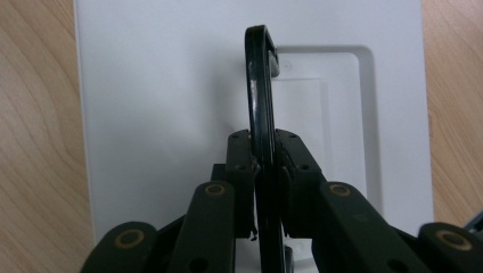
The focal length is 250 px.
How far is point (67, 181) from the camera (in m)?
0.130
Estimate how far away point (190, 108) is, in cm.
11.2
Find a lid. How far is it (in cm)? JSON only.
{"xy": [158, 114], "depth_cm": 11.0}
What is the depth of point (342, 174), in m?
0.141
